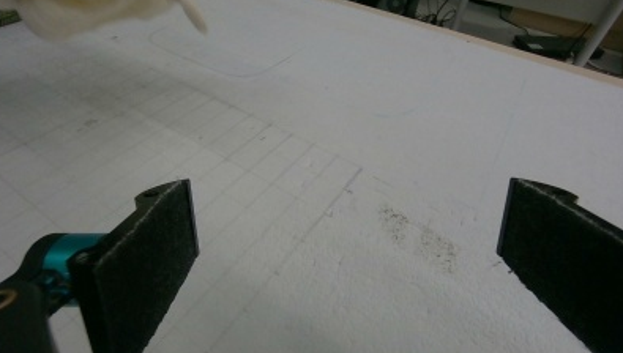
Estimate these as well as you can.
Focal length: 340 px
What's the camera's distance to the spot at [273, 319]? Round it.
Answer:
Looks like 16 centimeters.
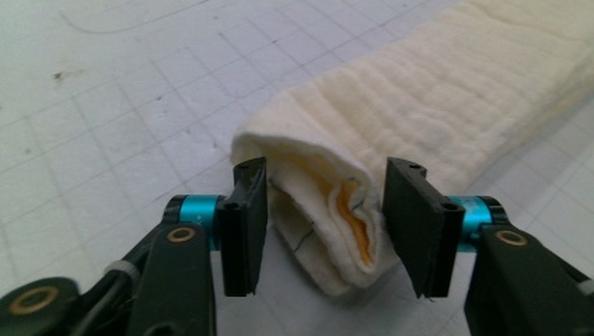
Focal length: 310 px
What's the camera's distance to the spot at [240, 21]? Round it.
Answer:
Looks like 18 centimeters.
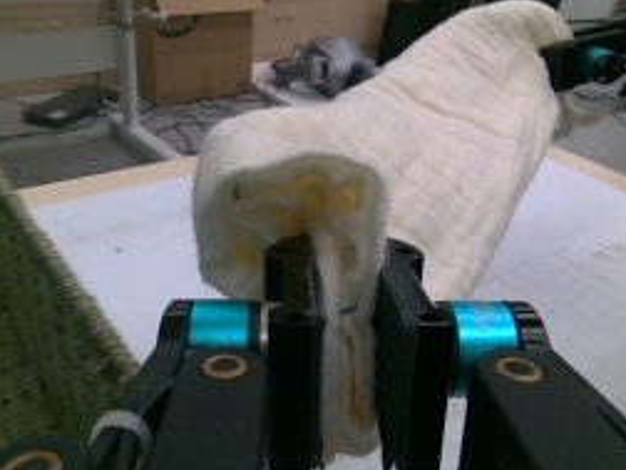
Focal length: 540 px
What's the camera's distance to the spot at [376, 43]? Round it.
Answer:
Looks like 350 centimeters.
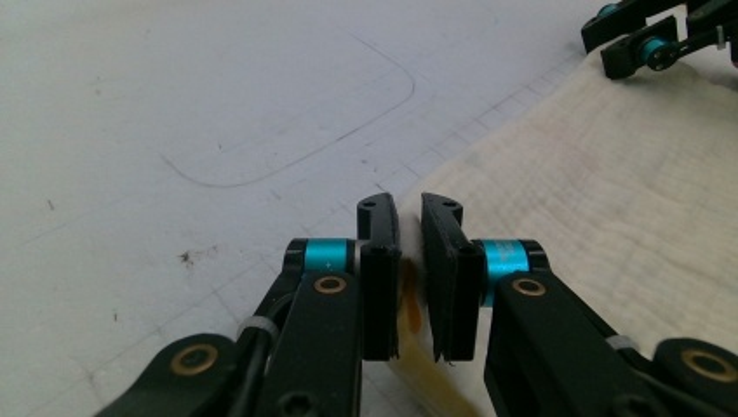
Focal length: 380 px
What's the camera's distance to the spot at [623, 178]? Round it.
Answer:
Looks like 20 centimeters.
